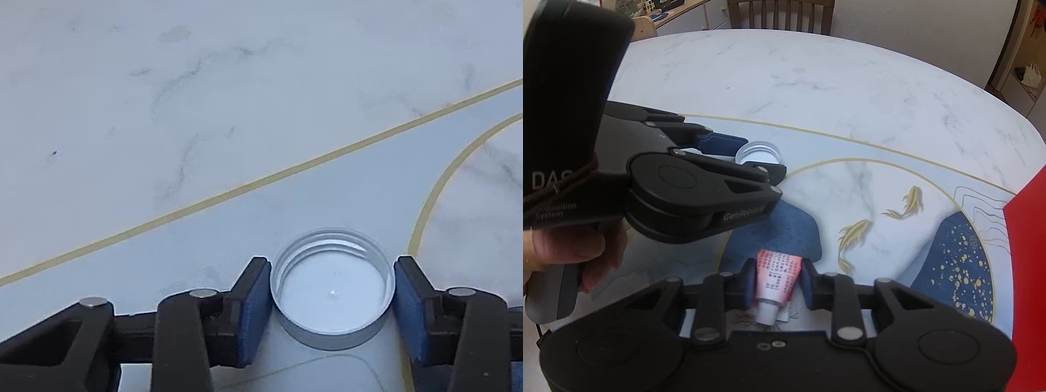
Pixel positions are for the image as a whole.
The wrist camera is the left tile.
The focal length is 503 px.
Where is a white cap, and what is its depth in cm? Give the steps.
Location: (332, 287)
Edges: (332, 228), (332, 350)
Apparent span = 350 − 228 = 122 px
Actual span ≈ 4.0 cm
Depth = focal length × actual span / apparent span = 503 × 4.0 / 122 = 16.5 cm
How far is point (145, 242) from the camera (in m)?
0.184
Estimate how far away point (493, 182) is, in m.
0.205
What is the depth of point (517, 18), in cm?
30.2
